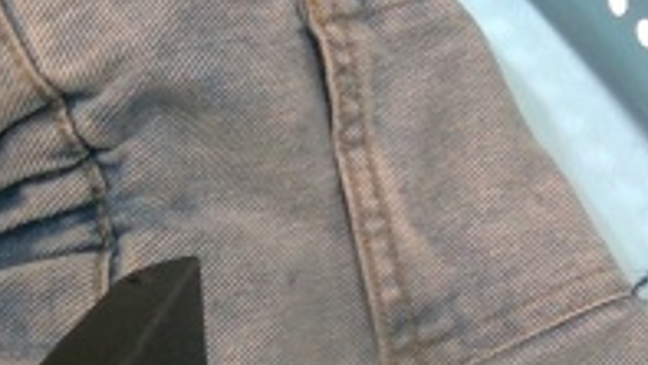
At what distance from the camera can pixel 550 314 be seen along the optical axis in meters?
0.152

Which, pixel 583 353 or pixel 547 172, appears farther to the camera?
pixel 547 172

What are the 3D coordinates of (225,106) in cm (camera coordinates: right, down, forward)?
(-2.1, -1.6, 16.2)

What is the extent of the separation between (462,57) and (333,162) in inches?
1.69

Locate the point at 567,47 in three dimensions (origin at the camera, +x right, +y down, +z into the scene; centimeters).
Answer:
(8.4, -4.6, 24.7)

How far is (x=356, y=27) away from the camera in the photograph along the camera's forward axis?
0.178 m

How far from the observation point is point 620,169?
0.724ft

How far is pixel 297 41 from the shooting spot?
0.172 meters

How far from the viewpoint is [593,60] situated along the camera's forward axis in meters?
0.242

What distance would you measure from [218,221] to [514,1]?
155mm

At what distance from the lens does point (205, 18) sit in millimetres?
164

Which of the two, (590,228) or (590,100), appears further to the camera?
(590,100)

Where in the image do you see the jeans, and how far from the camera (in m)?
(212, 198), 0.159 m

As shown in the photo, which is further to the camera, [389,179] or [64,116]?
[389,179]

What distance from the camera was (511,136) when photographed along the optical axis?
0.173m

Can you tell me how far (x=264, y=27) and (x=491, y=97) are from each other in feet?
0.187

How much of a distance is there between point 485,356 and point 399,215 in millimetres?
38

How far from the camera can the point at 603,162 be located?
22.2 centimetres
